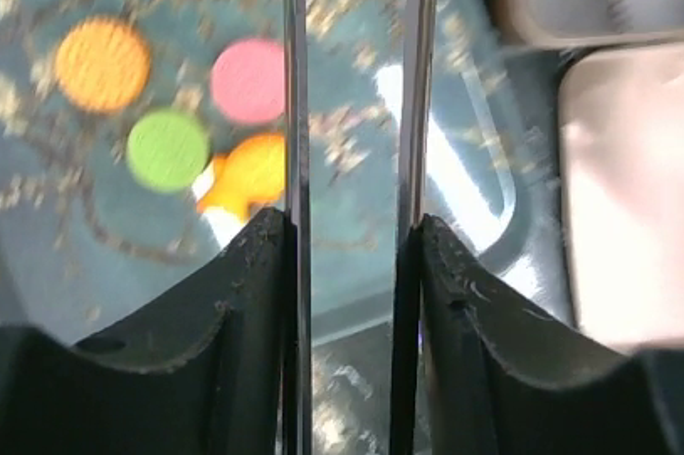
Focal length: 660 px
[request] Teleop here, how wide is the round orange cookie at (101,61) so I can set the jaws? Tell me briefly.
[reply] That'd be about 2.0 in.
[request] What distance is there between the orange fish at (251,175) and the round orange cookie at (101,61)? Tell me briefly.
[reply] 3.9 in or so.
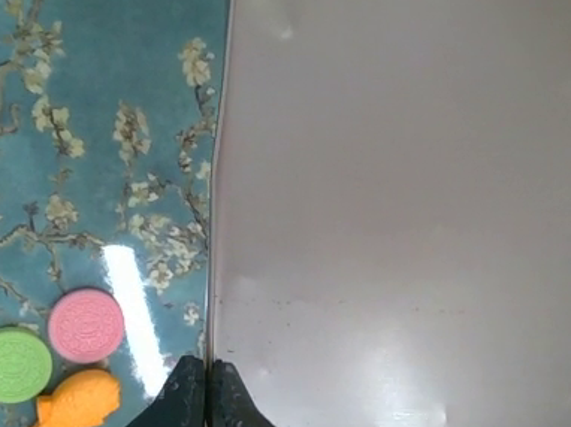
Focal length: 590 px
[request] Teleop here, how wide is the pink disc at (87,323) so I can set the jaws? Tell me briefly.
[reply] That'd be about 1.7 in.
[request] What distance is there between the orange cookie at (87,397) and the pink disc at (87,323)? Tell me briefly.
[reply] 1.7 in or so.
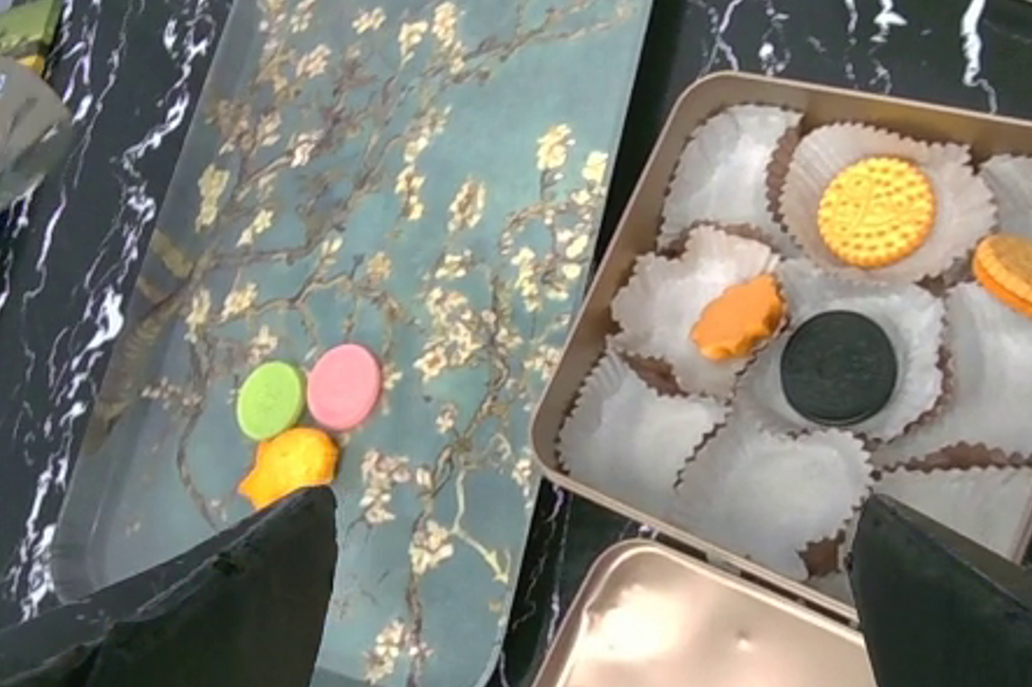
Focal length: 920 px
[request] Teleop here, how wide is the black disc so I can set the jaws? Tell me briefly.
[reply] That'd be about 1.7 in.
[request] What distance is there between the orange cookie at (877,213) and the black disc at (842,352)? Tell me briefly.
[reply] 2.4 in or so.
